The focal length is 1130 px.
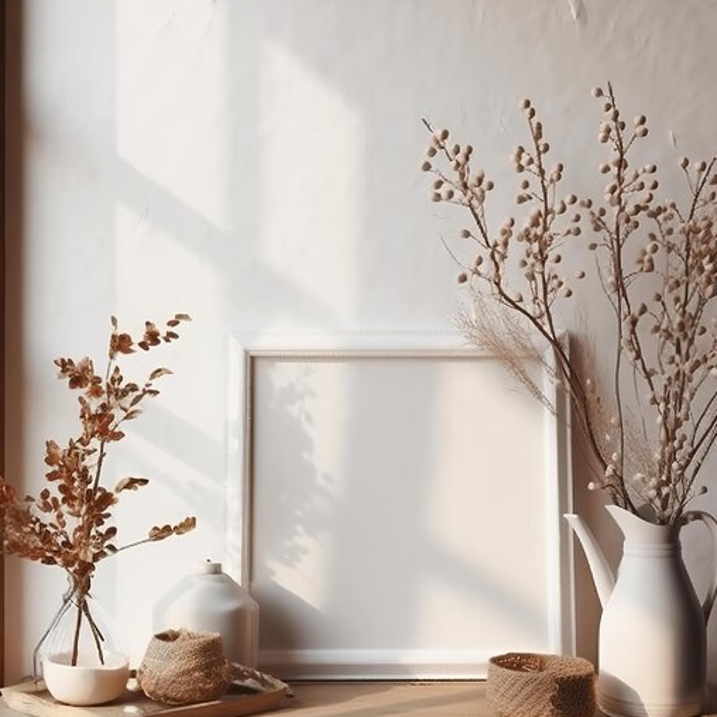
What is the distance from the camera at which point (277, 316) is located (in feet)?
7.45

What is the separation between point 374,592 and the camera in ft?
7.33

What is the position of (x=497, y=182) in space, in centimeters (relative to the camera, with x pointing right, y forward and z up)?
(28, 228, 35)

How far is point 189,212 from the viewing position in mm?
2276

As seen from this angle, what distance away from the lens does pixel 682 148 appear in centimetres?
229

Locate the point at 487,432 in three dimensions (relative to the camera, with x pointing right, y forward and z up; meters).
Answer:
(0.26, 2.25, -0.15)

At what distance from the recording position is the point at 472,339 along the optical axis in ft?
7.29

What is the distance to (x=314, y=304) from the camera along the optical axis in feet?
7.45

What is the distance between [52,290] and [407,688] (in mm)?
1052

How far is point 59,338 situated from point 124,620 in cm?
58

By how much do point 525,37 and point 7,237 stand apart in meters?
1.12

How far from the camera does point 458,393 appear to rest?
7.40ft

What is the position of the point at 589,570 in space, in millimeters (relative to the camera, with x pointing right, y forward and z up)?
(459, 2253, -422)

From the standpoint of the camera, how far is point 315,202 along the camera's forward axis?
2.28 metres

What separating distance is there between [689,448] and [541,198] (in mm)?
574

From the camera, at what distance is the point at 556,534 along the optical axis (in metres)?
2.22

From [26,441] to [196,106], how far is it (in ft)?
2.48

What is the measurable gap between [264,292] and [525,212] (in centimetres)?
55
